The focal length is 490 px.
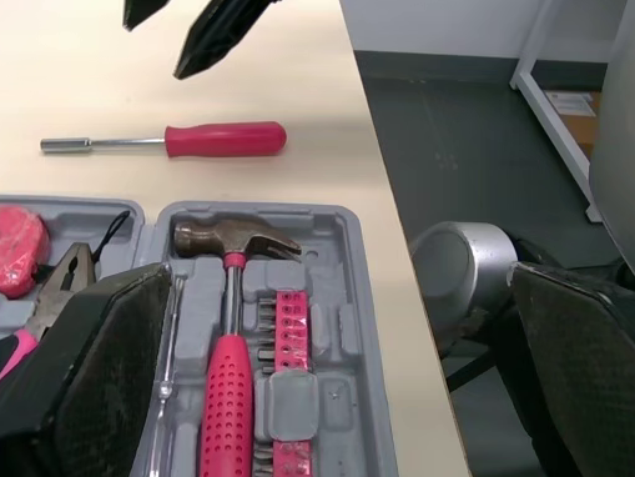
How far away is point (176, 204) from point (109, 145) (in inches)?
4.19

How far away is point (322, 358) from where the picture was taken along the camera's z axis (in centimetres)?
24.2

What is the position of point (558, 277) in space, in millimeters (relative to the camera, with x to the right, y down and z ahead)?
(42, 7, 87)

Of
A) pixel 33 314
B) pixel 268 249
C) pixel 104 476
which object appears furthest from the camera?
pixel 268 249

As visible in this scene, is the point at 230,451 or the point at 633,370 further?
the point at 230,451

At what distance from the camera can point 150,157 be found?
35.1 cm

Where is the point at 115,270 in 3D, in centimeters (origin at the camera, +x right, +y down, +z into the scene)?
(-10.7, 1.7, 25.7)

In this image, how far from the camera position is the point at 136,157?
0.349m

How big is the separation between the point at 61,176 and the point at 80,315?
0.984ft

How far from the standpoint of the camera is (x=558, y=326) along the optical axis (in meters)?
0.085

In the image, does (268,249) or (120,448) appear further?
(268,249)

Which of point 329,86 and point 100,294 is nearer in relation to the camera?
point 100,294

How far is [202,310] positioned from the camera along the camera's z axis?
0.809 ft

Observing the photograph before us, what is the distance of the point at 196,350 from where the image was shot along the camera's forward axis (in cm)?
23.2

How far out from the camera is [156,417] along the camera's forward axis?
0.702ft

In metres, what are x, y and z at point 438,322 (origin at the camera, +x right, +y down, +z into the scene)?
(0.093, 0.065, 0.384)

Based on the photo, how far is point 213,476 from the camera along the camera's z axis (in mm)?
197

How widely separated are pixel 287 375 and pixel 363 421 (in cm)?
4.1

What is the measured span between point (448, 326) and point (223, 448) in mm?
227

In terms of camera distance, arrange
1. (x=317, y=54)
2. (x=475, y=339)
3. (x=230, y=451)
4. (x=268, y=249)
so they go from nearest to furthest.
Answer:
(x=230, y=451) → (x=268, y=249) → (x=475, y=339) → (x=317, y=54)

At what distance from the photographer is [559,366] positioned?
0.084m

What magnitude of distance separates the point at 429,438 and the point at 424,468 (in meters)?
0.014

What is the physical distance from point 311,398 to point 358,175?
185 mm
